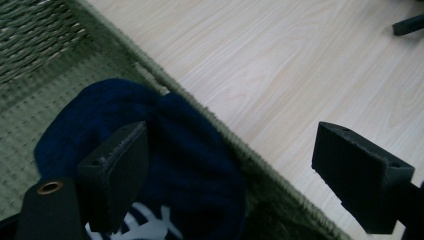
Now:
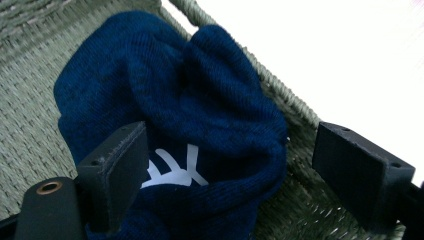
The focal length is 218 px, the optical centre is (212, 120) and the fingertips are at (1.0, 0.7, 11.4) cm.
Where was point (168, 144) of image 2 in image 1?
[142, 199]
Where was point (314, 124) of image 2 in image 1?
[269, 175]
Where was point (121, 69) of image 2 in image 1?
[93, 138]
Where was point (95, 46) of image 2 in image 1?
[70, 116]
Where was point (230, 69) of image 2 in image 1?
[191, 131]
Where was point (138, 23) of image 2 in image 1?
[109, 93]
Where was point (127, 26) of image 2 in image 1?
[99, 97]
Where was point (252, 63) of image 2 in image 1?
[212, 122]
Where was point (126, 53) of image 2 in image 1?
[98, 124]
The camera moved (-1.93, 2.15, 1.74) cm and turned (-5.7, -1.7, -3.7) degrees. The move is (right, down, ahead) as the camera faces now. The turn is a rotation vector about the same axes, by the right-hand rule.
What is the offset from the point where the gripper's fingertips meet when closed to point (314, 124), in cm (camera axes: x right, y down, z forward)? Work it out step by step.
Match in image 1: (269, 175)
Lens distortion: small
With the camera's turn undone = (269, 175) rotated by (5.7, 1.7, 3.7) degrees = (272, 156)
Parallax in x = 272 − 314 = -42 px
Pixels from centre = 272 − 212 = 60 px
Depth = (focal length × move right − pixels from centre × move ahead) / parallax = (218 × (-1.93) − 60 × 1.74) / (-42) = (-420.74 − 104.4) / (-42) = -525.14 / (-42) = 12.5 cm
Right of the camera = (x − centre x) × depth / focal length = (314 − 212) × 12.5 / 218 = 5.8 cm
Down from the camera = (y − centre y) × depth / focal length = (124 − 120) × 12.5 / 218 = 0.2 cm
Offset = (right, down, depth) − fingertips = (5.8, 0.2, 12.5) − (1.0, 0.7, 11.4) = (4.8, -0.5, 1.1) cm
Between the fingers? maybe
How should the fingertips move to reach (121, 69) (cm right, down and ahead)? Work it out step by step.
Match in image 1: (93, 138)
Lens distortion: small
With the camera's turn undone = (93, 138) rotated by (5.7, 1.7, 3.7) degrees = (101, 109)
Parallax in y = 109 − 69 = 40 px
Pixels from centre = 109 − 120 = -11 px
Depth = (focal length × move down − pixels from centre × move ahead) / parallax = (218 × 2.15 − (-11) × 1.74) / 40 = (468.7 − (-19.14)) / 40 = 487.84 / 40 = 12.2 cm
Right of the camera = (x − centre x) × depth / focal length = (121 − 212) × 12.2 / 218 = -5.1 cm
Down from the camera = (y − centre y) × depth / focal length = (69 − 120) × 12.2 / 218 = -2.9 cm
Offset = (right, down, depth) − fingertips = (-5.1, -2.9, 12.2) − (1.0, 0.7, 11.4) = (-6.1, -3.6, 0.8) cm
Between the fingers? no
